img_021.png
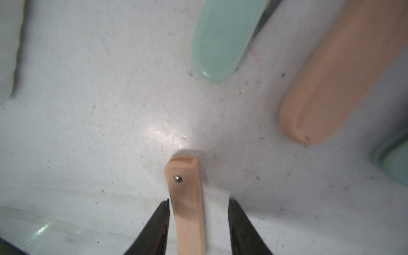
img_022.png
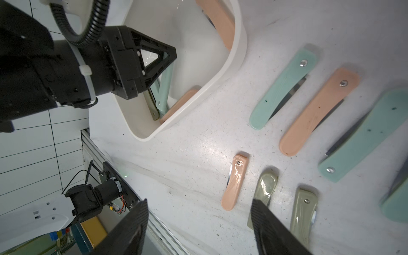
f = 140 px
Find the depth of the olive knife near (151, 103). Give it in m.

0.298

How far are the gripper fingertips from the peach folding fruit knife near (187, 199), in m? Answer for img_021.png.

0.013

